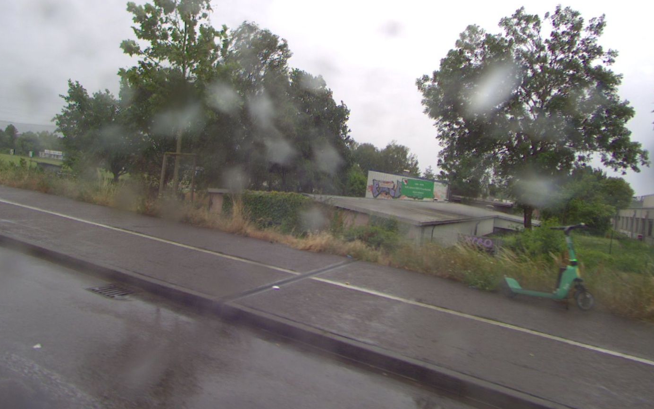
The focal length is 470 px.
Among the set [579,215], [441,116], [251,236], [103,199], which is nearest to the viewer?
[251,236]

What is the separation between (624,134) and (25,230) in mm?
32611

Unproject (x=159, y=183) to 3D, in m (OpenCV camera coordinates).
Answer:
(-4.74, -0.56, 12.82)

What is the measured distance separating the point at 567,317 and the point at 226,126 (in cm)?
4068

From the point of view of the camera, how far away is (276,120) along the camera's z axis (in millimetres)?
46352

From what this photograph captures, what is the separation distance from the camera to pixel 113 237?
26.1ft

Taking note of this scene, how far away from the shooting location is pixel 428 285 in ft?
24.8

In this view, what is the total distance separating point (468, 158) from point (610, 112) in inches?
323

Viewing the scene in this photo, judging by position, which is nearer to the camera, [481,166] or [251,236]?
[251,236]

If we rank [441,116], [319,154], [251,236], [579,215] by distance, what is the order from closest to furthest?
1. [251,236]
2. [579,215]
3. [441,116]
4. [319,154]

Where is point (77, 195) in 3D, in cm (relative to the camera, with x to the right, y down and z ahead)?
(-692, -24, 1236)

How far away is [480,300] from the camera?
279 inches

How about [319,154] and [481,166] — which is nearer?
[481,166]

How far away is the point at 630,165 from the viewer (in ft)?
106

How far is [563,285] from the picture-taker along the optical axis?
23.0 ft

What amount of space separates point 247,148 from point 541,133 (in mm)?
24149

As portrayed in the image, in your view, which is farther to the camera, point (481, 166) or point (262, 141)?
point (262, 141)

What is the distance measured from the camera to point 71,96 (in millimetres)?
48658

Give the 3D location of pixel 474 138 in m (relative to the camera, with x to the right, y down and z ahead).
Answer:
(9.55, -4.18, 31.12)

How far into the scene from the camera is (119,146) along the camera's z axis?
5509 cm

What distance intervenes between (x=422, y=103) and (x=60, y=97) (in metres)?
40.3

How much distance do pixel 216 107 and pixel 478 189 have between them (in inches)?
878

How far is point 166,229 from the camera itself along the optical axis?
9.50m
